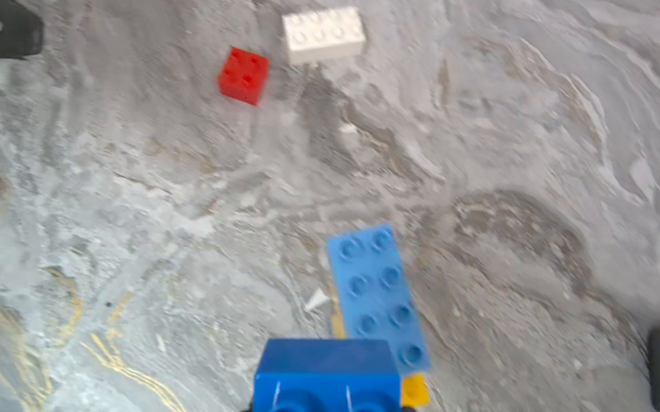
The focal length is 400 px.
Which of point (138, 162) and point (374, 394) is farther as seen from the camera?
point (138, 162)

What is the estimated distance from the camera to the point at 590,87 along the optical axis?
366mm

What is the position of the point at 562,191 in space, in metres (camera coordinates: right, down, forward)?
(0.195, -0.011, 0.336)

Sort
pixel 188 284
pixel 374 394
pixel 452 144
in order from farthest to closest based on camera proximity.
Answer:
1. pixel 452 144
2. pixel 188 284
3. pixel 374 394

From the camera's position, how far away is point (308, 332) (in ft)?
0.95

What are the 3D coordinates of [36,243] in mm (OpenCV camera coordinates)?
(-214, 25, 291)

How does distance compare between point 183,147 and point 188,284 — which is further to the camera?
point 183,147

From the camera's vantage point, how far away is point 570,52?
14.74 inches

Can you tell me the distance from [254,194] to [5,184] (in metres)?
0.19

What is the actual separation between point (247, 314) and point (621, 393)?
0.28 m

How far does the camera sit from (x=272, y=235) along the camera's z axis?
1.003ft

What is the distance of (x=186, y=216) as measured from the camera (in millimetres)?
305

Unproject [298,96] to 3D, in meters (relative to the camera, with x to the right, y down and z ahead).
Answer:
(-0.027, -0.087, 0.340)

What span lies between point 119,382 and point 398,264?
0.684 feet

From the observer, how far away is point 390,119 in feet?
1.12

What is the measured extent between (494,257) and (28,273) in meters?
0.35

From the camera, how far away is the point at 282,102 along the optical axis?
33.7cm

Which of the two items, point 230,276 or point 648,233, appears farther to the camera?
point 648,233

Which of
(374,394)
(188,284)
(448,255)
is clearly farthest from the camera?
(448,255)

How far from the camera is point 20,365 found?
269 mm

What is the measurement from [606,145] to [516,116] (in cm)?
8.3

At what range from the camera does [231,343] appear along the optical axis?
0.928ft

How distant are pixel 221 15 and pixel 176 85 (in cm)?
7.5
